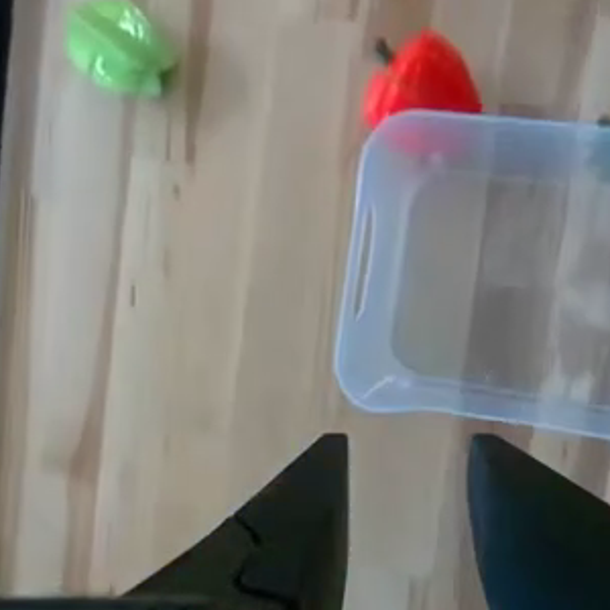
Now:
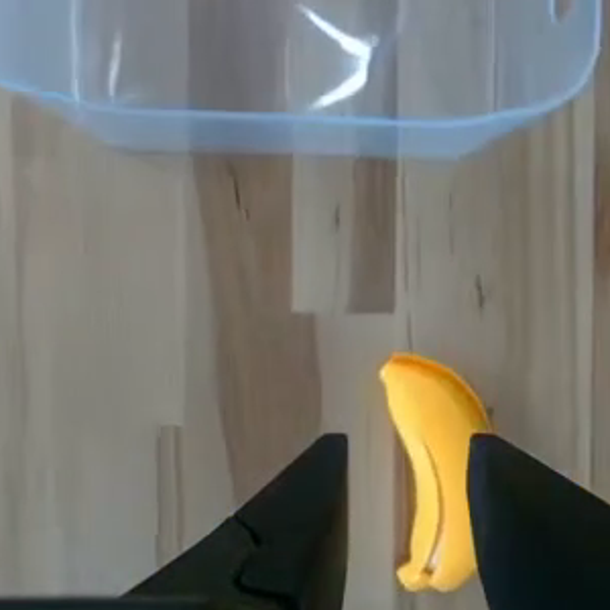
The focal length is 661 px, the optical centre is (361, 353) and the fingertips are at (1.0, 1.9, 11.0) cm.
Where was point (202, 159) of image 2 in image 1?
[467, 417]
